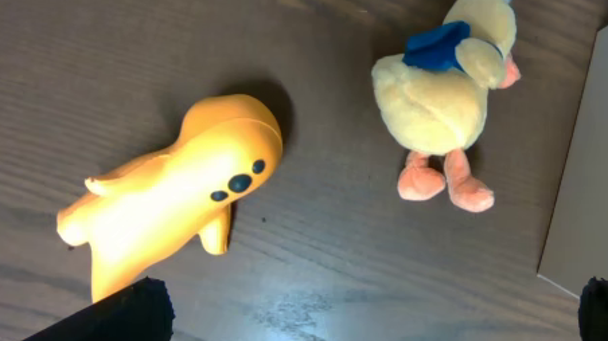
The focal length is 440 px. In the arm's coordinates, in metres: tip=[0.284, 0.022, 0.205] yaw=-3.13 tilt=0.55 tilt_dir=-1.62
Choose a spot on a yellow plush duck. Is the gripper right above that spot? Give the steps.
Yellow plush duck: pixel (435, 81)
Going straight down, the gripper lands at: (356, 223)
Error right in the image: about 0.043 m
Error up in the image: about 0.089 m
Image right, in the arm's axes = (cos(yaw), sin(yaw)) = (cos(-3.13), sin(-3.13)) = (-1.000, -0.012)
Image up, in the arm's axes = (-sin(yaw), cos(yaw)) = (0.012, -1.000)
Move = error right * image right + error up * image up = 0.043 * (-1.000, -0.012) + 0.089 * (0.012, -1.000) = (-0.042, -0.090) m
Target = tip + move = (0.284, 0.022) + (-0.042, -0.090) = (0.242, -0.068) m
Distance to move = sqrt((-0.042)^2 + (-0.090)^2) = 0.099 m
Lined up (within 0.02 m)? 0.099 >= 0.02, so no
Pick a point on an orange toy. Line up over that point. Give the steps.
Orange toy: pixel (159, 202)
Going straight down, the gripper lands at: (356, 223)
Error right in the image: about -0.113 m
Error up in the image: about 0.016 m
Image right, in the arm's axes = (cos(yaw), sin(yaw)) = (cos(-3.13), sin(-3.13)) = (-1.000, -0.012)
Image up, in the arm's axes = (-sin(yaw), cos(yaw)) = (0.012, -1.000)
Move = error right * image right + error up * image up = -0.113 * (-1.000, -0.012) + 0.016 * (0.012, -1.000) = (0.113, -0.015) m
Target = tip + move = (0.284, 0.022) + (0.113, -0.015) = (0.397, 0.007) m
Distance to move = sqrt(0.113^2 + (-0.015)^2) = 0.114 m
Lined up before moving (within 0.02 m)? 0.114 >= 0.02, so no
